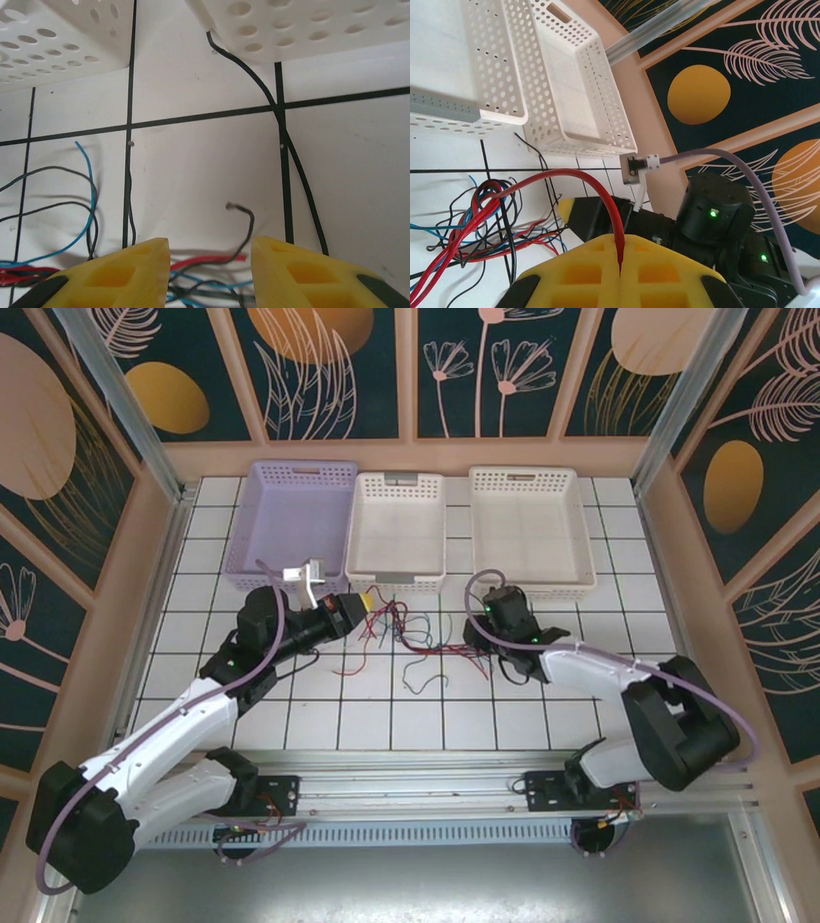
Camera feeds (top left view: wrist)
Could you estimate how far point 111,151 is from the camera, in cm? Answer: Approx. 17.4 centimetres.
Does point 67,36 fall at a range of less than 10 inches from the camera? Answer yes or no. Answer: Yes.
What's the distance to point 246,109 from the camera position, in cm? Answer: Approx. 14.5 centimetres.
